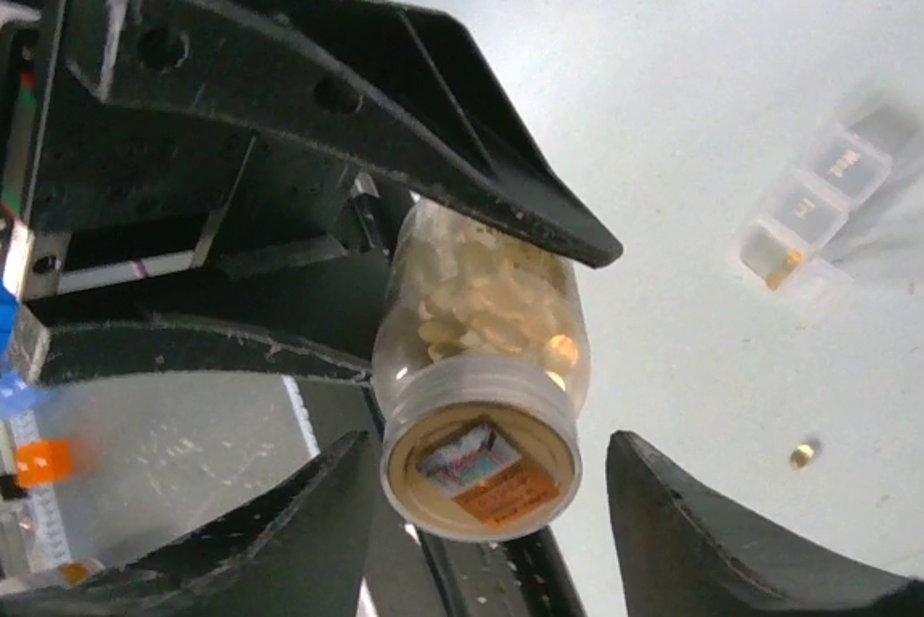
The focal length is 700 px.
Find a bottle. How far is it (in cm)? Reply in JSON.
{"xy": [480, 343], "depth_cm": 14.2}
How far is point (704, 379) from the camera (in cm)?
40.0
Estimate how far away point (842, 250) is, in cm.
36.8
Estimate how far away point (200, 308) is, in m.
0.169
